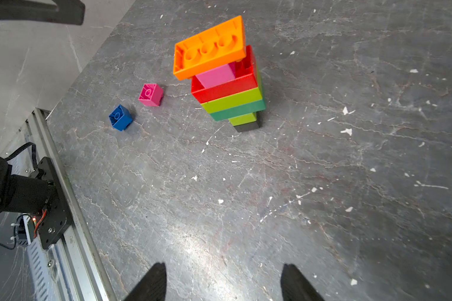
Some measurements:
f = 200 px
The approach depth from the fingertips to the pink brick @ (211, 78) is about 5.1 in.
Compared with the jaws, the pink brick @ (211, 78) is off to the left.
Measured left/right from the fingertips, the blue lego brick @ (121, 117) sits 7.7 in left.
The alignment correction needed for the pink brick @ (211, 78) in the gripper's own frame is 0.6 in left and 2.7 in up.
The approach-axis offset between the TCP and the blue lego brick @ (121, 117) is 11.4 in.
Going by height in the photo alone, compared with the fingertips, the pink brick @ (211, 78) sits higher.
